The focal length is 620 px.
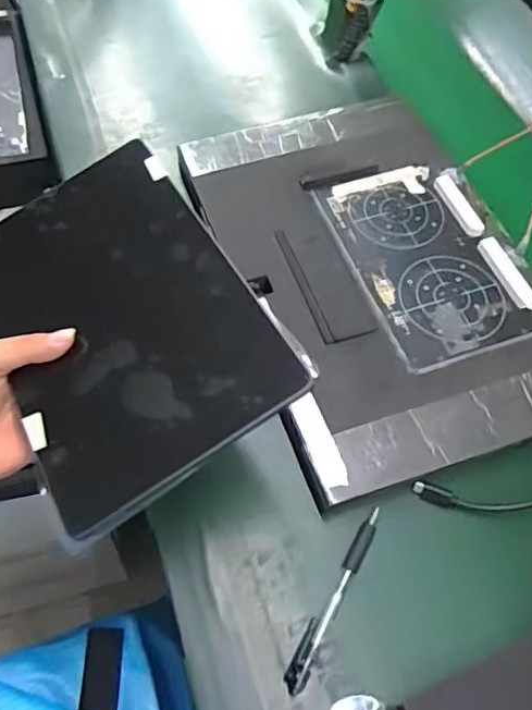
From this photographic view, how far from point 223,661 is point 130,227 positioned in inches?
11.81

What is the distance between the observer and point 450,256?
56.0 cm

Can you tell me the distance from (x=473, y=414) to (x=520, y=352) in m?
0.074

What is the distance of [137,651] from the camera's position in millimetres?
587

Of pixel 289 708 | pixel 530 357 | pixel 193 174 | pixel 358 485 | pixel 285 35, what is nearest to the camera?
pixel 289 708

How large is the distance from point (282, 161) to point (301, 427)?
11.04 inches

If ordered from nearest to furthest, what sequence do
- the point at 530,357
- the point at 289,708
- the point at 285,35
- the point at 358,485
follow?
the point at 289,708 < the point at 358,485 < the point at 530,357 < the point at 285,35

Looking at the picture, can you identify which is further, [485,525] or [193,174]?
[193,174]

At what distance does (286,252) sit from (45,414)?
0.875 feet

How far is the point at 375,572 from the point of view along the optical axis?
18.10 inches

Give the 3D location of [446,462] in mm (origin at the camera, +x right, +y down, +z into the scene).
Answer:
(135, 79, 475)

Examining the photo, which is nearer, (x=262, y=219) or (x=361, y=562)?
(x=361, y=562)

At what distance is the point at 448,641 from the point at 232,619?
0.147 metres

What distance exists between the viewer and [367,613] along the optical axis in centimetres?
44.8

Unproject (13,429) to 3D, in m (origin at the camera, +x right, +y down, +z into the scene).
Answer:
(-0.167, 0.049, 0.407)

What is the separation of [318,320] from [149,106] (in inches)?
12.95

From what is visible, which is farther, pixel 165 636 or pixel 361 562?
pixel 165 636

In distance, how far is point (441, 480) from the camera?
492 mm

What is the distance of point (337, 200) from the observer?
58.2 centimetres

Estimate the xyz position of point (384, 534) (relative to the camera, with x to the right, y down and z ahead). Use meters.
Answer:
(0.087, 0.131, 0.471)

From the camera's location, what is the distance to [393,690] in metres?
0.425

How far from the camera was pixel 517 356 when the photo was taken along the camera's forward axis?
1.696 ft

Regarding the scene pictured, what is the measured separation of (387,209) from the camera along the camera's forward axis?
58.3 cm
